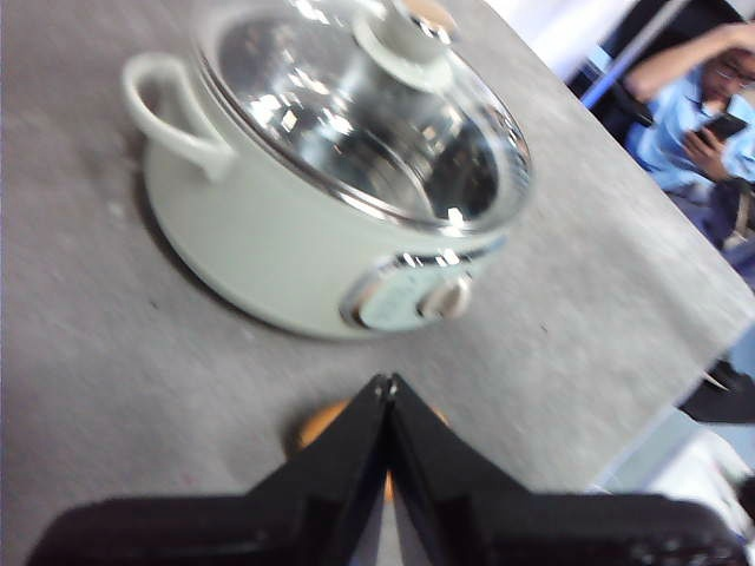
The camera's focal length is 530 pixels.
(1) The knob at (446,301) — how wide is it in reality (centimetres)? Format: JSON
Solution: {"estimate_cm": 3.0}
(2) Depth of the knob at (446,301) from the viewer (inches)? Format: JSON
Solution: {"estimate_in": 13.3}
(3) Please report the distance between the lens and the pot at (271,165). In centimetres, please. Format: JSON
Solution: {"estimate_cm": 26.0}
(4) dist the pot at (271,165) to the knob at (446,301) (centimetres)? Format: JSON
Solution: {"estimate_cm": 14.0}
